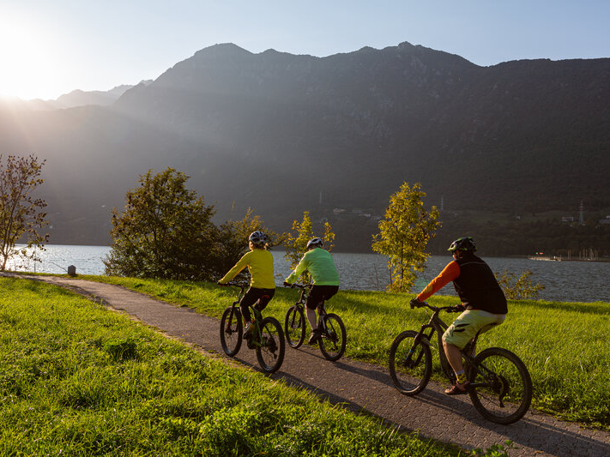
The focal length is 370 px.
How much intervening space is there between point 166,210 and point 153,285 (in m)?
11.3

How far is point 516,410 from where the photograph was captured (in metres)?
4.73

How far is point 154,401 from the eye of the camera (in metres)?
4.34

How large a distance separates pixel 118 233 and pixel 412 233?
23106 millimetres

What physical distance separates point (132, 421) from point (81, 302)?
33.2ft

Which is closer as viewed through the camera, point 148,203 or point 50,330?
point 50,330

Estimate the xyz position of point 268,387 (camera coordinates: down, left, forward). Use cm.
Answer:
(217, 50, 511)

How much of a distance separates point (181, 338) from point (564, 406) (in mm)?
7414

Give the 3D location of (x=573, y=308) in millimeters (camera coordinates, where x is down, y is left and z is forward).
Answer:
(3513, -11780, 16390)

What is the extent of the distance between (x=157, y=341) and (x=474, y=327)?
18.7 ft

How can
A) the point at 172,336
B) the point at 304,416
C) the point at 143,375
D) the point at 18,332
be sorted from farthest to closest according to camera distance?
the point at 172,336 > the point at 18,332 > the point at 143,375 > the point at 304,416

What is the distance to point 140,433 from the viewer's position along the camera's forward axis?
146 inches

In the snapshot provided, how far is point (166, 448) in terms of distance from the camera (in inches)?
138

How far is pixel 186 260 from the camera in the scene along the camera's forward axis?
2840 cm

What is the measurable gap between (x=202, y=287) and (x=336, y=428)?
48.3ft

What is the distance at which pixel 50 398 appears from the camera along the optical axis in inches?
172

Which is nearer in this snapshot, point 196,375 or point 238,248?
point 196,375

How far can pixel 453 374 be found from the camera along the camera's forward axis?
5.19m

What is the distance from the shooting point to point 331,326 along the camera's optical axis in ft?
24.1

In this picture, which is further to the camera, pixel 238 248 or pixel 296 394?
pixel 238 248

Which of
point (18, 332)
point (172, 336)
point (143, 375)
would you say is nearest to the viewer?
point (143, 375)

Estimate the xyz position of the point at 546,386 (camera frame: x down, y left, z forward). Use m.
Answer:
(2.45, -3.73, 5.78)

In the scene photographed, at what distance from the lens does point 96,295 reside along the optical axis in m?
15.7
